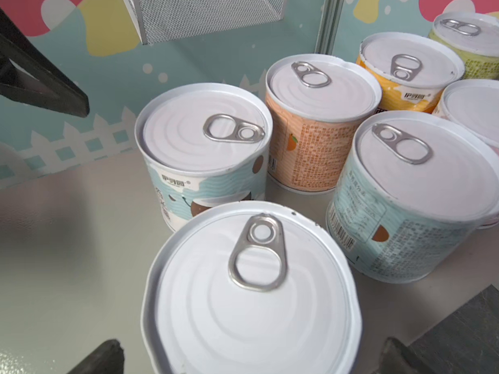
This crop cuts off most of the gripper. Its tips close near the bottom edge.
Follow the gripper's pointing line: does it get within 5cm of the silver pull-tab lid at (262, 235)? Yes
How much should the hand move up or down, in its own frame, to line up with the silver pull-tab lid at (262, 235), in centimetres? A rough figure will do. It's 2cm up in the gripper's frame.
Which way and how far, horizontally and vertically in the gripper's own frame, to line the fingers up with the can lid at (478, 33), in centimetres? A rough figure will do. Shift 20cm right and 10cm up.
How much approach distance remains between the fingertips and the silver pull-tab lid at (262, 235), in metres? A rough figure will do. Roughly 0.04m.
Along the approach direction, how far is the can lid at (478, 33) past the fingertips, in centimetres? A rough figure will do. 21cm more.
